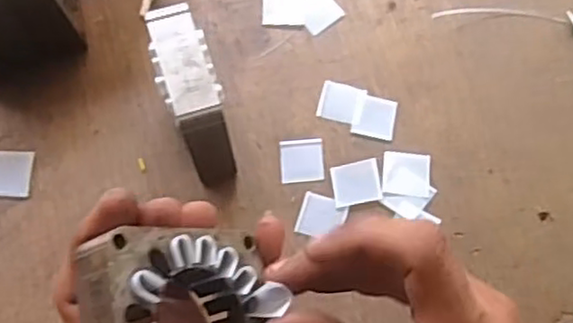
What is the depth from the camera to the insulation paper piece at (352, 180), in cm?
39.7
